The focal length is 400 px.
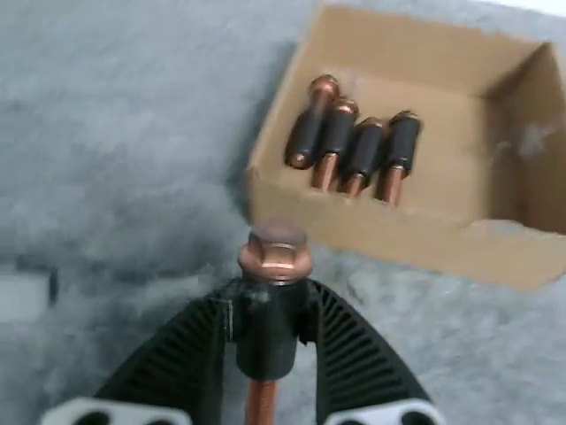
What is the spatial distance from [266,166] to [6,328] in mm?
145

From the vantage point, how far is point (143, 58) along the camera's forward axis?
0.31 meters

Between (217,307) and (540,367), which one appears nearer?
(217,307)

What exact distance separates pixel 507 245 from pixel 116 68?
0.949 ft

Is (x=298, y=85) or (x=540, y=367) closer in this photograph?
(x=540, y=367)

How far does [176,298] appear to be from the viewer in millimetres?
201

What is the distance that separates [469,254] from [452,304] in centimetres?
3.5

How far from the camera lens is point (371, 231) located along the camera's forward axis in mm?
188

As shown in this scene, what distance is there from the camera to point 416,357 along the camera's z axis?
0.19m

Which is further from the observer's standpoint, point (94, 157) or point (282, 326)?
point (94, 157)

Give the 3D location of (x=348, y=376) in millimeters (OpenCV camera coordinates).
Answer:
(12, 35, 86)

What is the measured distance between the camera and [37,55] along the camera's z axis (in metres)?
0.30

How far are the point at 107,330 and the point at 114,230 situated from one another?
0.186 feet

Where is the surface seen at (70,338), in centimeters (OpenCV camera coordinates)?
(-10.4, 5.9, 18.7)

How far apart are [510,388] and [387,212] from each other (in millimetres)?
105

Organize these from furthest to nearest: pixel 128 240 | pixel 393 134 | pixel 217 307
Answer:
pixel 393 134
pixel 128 240
pixel 217 307

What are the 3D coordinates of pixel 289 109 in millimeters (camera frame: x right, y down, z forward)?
(-3, -59, 227)

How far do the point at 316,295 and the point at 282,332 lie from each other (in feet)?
0.05

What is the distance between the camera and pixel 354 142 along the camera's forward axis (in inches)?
9.69

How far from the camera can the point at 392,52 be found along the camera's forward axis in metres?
0.27

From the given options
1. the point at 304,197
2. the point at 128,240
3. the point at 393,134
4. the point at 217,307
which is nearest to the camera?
the point at 217,307

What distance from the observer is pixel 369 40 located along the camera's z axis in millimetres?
271

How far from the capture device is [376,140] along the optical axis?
243mm
